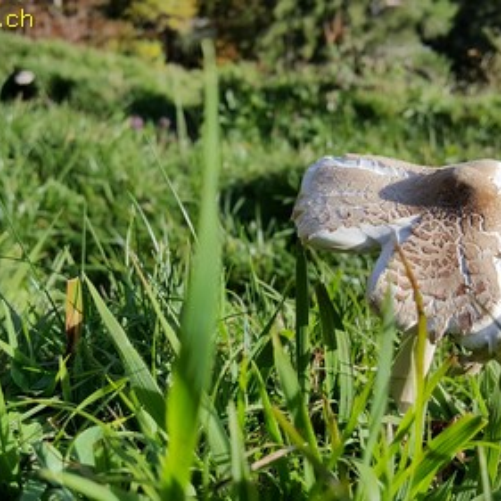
The distance between the lens and the mushroom at <446, 252> is 0.49 meters.
The direct distance between the mushroom at <446, 252> and the mushroom stem at <409, 369> works out to 0.05 meters.
The estimated distance from point <350, 207> to point <75, 344> is 0.12 meters.
